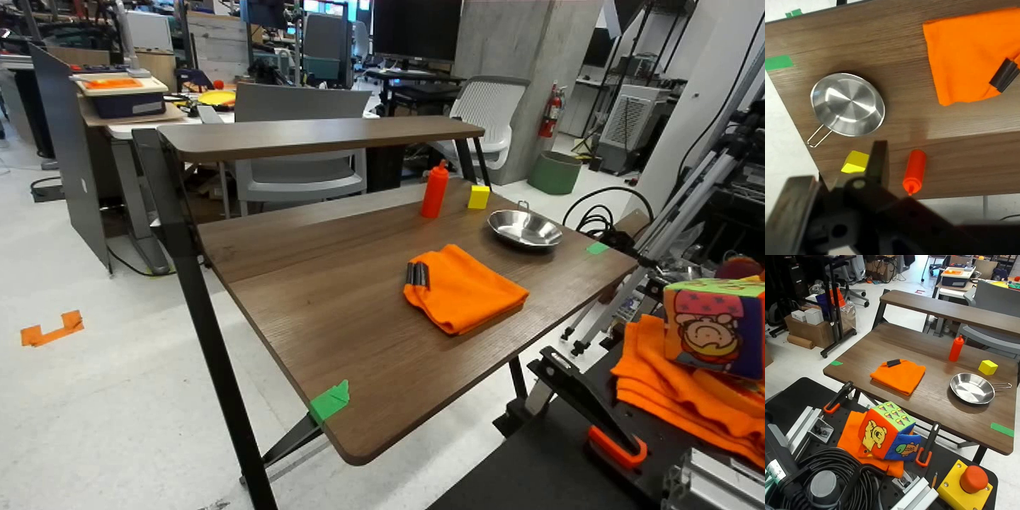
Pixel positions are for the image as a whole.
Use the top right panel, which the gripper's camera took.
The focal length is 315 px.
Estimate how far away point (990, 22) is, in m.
0.475
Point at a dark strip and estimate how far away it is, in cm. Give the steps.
Pixel: (1005, 74)
Edges: (995, 87), (1015, 63)
Size in the image = √((1015 − 995)² + (87 − 63)²) = 31 px
Actual size ≈ 4.9 cm
Distance from the camera = focal length × actual size / size in the image = 315 × 4.9 / 31 = 49.8 cm
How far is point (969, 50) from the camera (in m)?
0.506
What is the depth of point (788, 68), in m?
0.589
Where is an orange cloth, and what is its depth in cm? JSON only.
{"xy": [972, 51], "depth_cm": 50.5}
